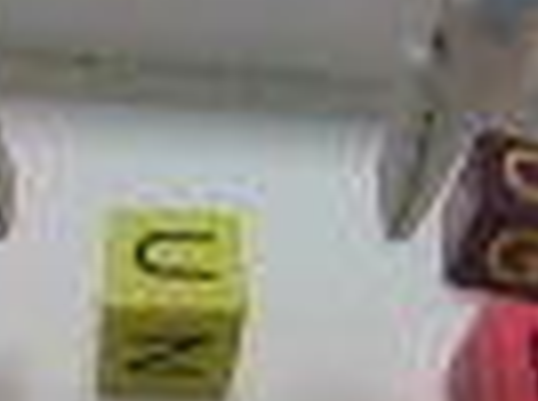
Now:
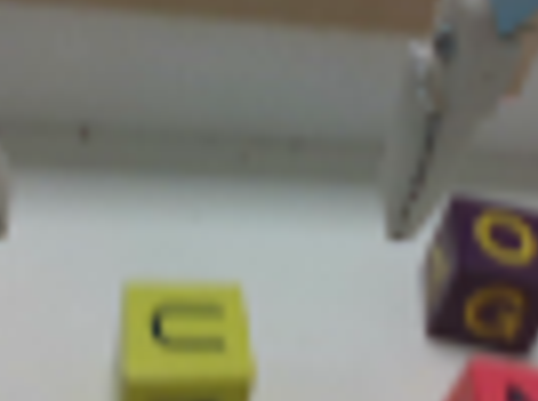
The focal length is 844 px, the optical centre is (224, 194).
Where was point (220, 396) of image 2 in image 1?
[210, 329]
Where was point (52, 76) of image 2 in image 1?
out of view
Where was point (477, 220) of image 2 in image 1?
[506, 157]
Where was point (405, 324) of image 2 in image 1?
[422, 267]
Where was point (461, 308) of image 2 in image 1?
[484, 252]
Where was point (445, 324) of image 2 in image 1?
[464, 268]
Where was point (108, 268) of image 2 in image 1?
[103, 198]
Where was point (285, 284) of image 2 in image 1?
[293, 221]
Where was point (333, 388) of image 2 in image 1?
[339, 331]
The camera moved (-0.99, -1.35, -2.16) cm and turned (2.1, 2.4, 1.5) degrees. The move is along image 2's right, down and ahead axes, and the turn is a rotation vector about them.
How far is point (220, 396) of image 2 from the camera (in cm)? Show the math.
Same point in image 1: (210, 329)
Lens distortion: small
Without the rotation = (210, 329) rotated by (-2.1, -2.4, -1.5) degrees = (178, 362)
Disparity in x = 178 - 220 = -42 px
Pixels from centre = 178 - 224 = -46 px
Depth = (focal length · move right - pixels from centre · move ahead) / disparity = (844 · (-0.99) - (-46) · (-2.16)) / (-42) = (-835.56 - 99.36) / (-42) = -934.92 / (-42) = 22.3 cm
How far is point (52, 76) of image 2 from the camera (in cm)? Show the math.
Same point in image 1: out of view, so can't triangulate
Estimated depth ≈ 32.4 cm
